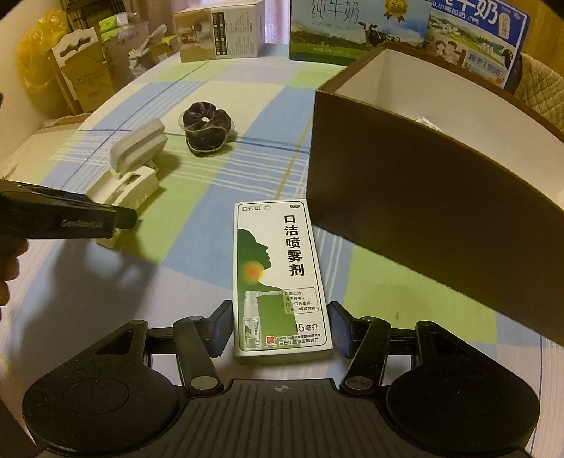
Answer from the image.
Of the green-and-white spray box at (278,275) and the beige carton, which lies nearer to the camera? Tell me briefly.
The green-and-white spray box is in front.
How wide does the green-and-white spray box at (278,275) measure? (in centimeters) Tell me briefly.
4.9 cm
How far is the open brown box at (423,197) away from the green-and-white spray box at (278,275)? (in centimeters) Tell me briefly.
About 10.0 cm.
